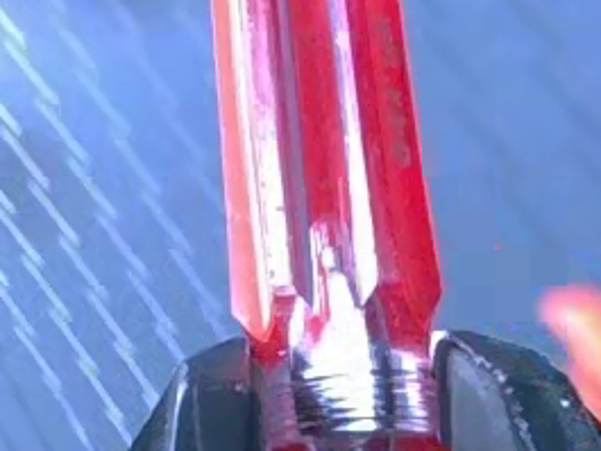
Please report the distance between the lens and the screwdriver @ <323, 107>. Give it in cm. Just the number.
10.6
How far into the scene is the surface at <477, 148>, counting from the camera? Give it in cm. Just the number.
24.4
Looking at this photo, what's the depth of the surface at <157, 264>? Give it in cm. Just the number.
31.1
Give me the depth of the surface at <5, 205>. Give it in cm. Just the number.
33.6
